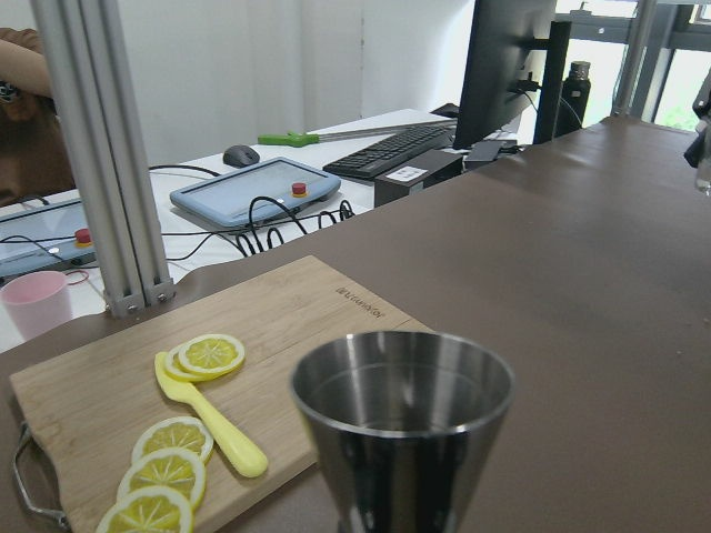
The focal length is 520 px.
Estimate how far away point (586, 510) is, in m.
0.356
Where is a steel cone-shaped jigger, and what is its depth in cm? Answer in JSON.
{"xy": [403, 408], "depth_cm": 18.1}
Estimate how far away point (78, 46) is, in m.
0.422
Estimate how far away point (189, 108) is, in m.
2.481
